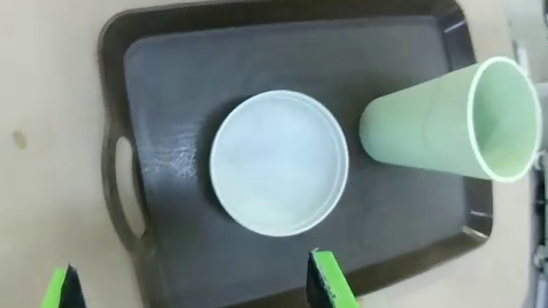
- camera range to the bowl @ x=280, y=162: 34 centimetres
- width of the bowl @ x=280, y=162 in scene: 11 centimetres
